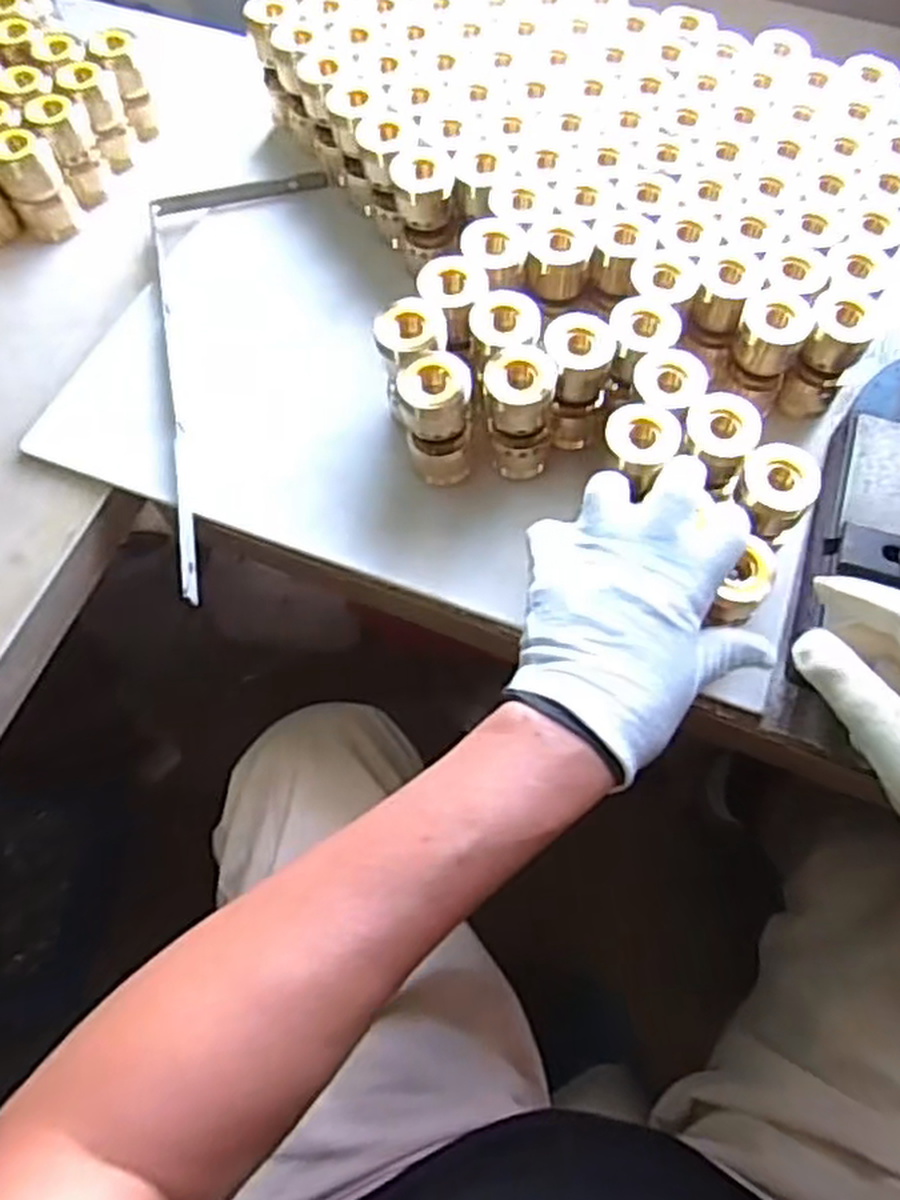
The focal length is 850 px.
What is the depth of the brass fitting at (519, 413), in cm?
53.3
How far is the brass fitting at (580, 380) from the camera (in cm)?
54.4
